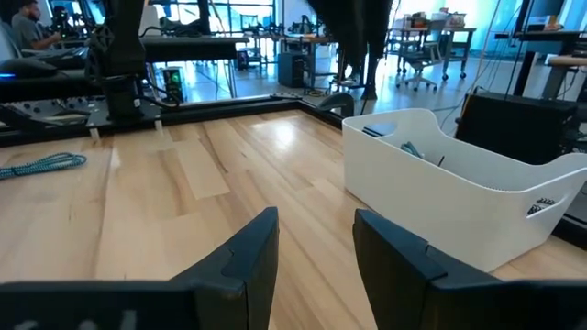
Estimate, in the real 3D scene, the distance from the bin at 459,184 to the spot at pixel 17,190. Round it. Say it as you would aloud. forty-nine centimetres
Estimate, in the real 3D scene, the distance from the spot at pixel 430,127 to the spot at pixel 579,59. Round it. Say it as you would aloud. two hundred thirty-seven centimetres
Estimate, in the real 3D scene, the distance from the spot at pixel 356,276 to the spot at pixel 68,145. Round it. Say it as you would aloud. fifty-two centimetres
